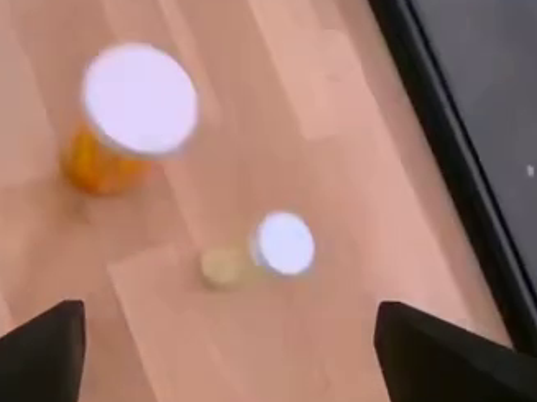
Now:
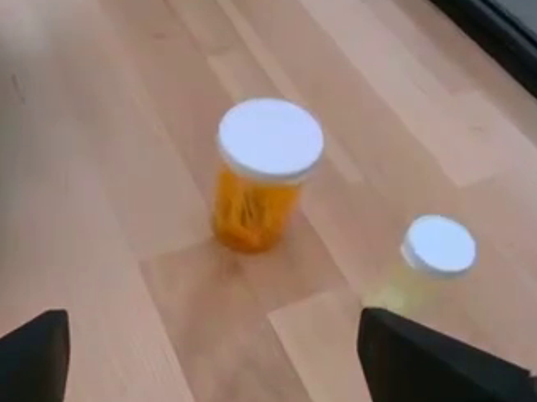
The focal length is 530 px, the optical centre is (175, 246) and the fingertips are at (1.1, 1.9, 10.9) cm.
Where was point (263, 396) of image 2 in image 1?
[96, 354]
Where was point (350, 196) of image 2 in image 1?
[208, 140]
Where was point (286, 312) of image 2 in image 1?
[127, 264]
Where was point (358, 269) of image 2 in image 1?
[202, 224]
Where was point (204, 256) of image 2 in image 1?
[47, 195]
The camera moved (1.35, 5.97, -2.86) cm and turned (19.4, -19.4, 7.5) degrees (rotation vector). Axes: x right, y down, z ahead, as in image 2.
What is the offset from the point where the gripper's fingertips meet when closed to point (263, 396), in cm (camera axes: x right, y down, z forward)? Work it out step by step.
Match in image 1: (96, 354)
Lens distortion: small
With the camera's turn undone = (96, 354) rotated by (-19.4, 19.4, -7.5) degrees = (311, 566)
Shift in y = 566 - 396 = 170 px
Pixels from centre = 566 - 246 = 320 px
Depth = (focal length * move down - pixels from centre * move ahead) / shift = (530 * 5.97 - 320 * (-2.86)) / 170 = (3164.1 - (-915.2)) / 170 = 4079.3 / 170 = 24.0 cm
Right of the camera = (x - centre x) * depth / focal length = (263 - 175) * 24.0 / 530 = 4.0 cm
Down from the camera = (y - centre y) * depth / focal length = (396 - 246) * 24.0 / 530 = 6.8 cm
From the fingertips = (right, down, depth) - fingertips = (4.0, 6.8, 24.0) - (1.1, 1.9, 10.9) = (2.9, 4.9, 13.1) cm
Would the fingertips close on that exact spot? no
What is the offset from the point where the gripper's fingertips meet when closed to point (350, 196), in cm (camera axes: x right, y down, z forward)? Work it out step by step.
Match in image 1: (208, 140)
Lens distortion: small
With the camera's turn undone = (208, 140) rotated by (-19.4, 19.4, -7.5) degrees = (396, 305)
Shift in y = 305 - 196 = 109 px
Pixels from centre = 305 - 246 = 59 px
Depth = (focal length * move down - pixels from centre * move ahead) / shift = (530 * 5.97 - 59 * (-2.86)) / 109 = (3164.1 - (-168.74)) / 109 = 3332.84 / 109 = 30.6 cm
Right of the camera = (x - centre x) * depth / focal length = (350 - 175) * 30.6 / 530 = 10.1 cm
Down from the camera = (y - centre y) * depth / focal length = (196 - 246) * 30.6 / 530 = -2.9 cm
From the fingertips = (right, down, depth) - fingertips = (10.1, -2.9, 30.6) - (1.1, 1.9, 10.9) = (9.0, -4.8, 19.7) cm
Would the fingertips close on that exact spot? no
